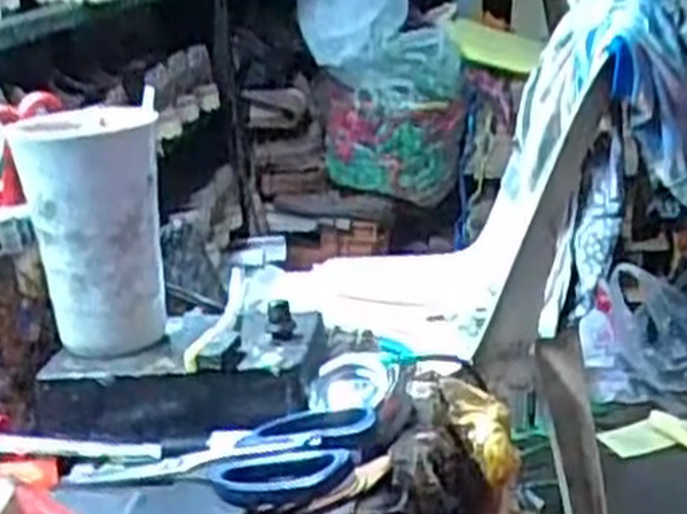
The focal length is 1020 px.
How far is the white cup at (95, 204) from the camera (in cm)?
62.0
